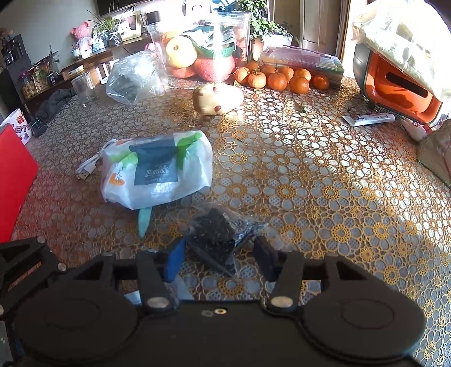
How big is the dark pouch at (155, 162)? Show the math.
True size ≈ 4.2 cm
Opposite edges: (152, 140), (158, 183)
Size in pixels = √((158 - 152)² + (183 - 140)²) = 43 px
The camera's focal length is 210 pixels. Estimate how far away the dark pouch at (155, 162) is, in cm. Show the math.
Distance from the camera = focal length × true size / size in pixels = 210 × 4.2 / 43 = 20.5 cm
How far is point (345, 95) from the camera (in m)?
0.345
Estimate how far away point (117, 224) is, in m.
0.196
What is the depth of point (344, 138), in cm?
25.5
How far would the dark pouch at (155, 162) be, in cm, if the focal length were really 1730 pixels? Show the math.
Distance from the camera = focal length × true size / size in pixels = 1730 × 4.2 / 43 = 169.0 cm
